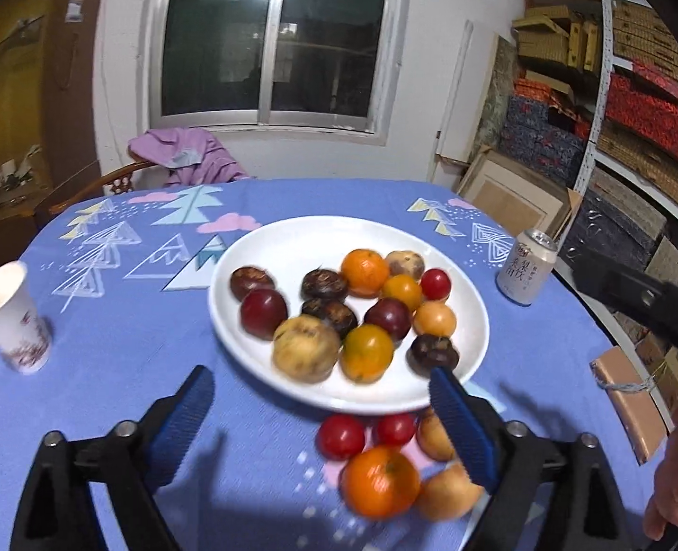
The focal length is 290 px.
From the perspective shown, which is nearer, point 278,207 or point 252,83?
point 278,207

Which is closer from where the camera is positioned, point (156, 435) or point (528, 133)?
point (156, 435)

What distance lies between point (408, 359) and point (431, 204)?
38.5 cm

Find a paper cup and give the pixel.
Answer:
[10,317]

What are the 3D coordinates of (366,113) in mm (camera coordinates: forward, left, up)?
(1319, -148, 827)

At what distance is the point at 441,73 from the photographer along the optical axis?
112.7 centimetres

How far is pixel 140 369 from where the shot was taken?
183 mm

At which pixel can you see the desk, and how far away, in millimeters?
(112, 358), 183 millimeters

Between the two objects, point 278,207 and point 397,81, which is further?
point 397,81

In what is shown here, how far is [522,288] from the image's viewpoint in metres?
0.322

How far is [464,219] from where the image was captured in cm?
51.3

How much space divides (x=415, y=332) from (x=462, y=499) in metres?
0.157

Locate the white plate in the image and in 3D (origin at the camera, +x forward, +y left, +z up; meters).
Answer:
(278, 244), at (0.317, 0.067, 0.035)

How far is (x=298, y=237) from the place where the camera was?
0.334 m

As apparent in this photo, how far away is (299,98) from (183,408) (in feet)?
4.722

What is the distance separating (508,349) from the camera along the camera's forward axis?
0.881ft

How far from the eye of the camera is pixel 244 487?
135mm

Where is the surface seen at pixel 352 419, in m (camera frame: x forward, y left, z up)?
(0.165, -0.009, -0.089)

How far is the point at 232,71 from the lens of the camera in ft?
3.408

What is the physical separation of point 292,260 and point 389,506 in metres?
0.256
